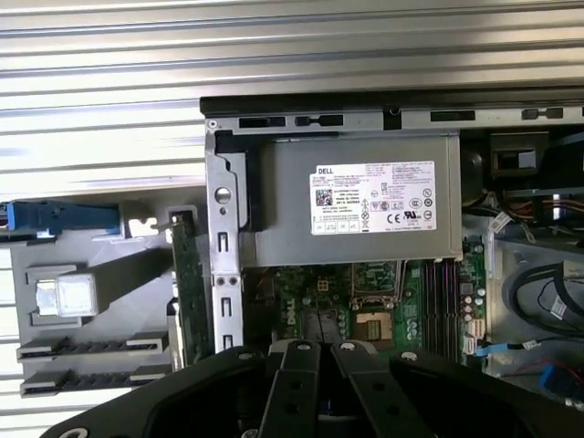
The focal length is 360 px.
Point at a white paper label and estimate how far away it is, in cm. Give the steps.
Position in the image: (371, 196)
Opposite edges: (310, 200), (434, 195)
Span in pixels = √((434 - 310)² + (200 - 195)²) = 124 px
Real span ≈ 7.7 cm
Depth = focal length · real span / span in pixels = 360 · 7.7 / 124 = 22.4 cm
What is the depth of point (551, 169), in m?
0.270
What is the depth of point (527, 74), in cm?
37.0
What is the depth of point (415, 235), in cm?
22.4
